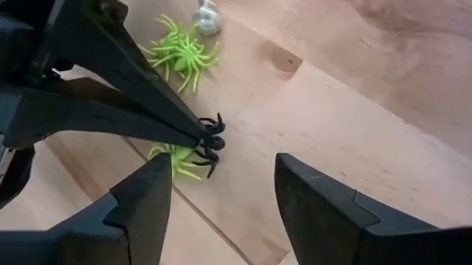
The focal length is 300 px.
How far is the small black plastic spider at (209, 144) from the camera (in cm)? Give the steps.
Actual size ~ 1.1 cm
Opposite edges: (200, 143), (223, 147)
Apparent size = sqrt((223 - 200)**2 + (147 - 143)**2) = 23 px
Depth = focal length * actual size / apparent size = 300 * 1.1 / 23 = 14.3 cm
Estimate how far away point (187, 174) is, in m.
0.15
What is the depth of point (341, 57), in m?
0.12
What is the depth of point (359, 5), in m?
0.12
